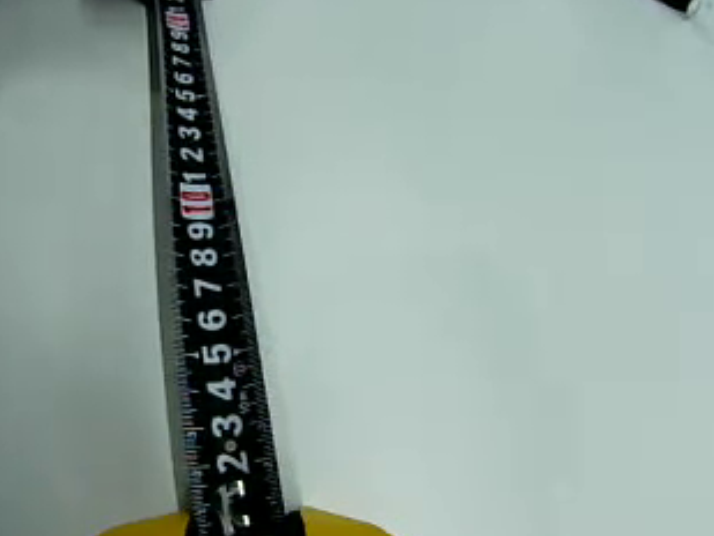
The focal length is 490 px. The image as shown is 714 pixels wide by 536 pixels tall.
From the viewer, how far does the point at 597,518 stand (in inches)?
5.46

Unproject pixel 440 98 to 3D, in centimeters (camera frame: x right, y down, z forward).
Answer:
(3.6, -6.7, 18.8)

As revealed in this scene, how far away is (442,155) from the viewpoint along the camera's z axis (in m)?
0.176

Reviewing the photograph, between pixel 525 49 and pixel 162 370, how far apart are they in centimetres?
21.5

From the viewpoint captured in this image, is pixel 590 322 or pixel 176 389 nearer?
pixel 176 389

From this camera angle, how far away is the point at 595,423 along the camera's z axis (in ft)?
0.495

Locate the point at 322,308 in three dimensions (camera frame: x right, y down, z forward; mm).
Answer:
(-10, 12, 144)

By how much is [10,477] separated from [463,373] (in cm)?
13.8

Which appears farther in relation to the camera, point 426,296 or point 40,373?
point 426,296

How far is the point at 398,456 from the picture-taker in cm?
13.3

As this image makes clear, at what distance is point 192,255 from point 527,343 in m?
0.110

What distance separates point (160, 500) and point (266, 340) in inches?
2.15

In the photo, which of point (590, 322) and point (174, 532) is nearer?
point (174, 532)

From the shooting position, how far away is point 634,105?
22.3 cm

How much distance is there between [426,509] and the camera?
12.9 centimetres

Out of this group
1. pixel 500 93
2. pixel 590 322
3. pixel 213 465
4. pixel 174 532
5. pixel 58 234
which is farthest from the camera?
pixel 500 93

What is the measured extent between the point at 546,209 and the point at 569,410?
74mm

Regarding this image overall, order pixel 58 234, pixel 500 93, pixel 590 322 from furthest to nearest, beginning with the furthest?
pixel 500 93 → pixel 590 322 → pixel 58 234

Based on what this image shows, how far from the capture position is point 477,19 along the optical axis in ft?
0.710

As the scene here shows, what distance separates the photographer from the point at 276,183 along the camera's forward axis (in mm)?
157

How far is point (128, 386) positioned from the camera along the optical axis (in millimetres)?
123

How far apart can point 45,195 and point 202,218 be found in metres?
0.058

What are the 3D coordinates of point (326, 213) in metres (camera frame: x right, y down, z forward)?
(-0.009, -0.017, 0.157)
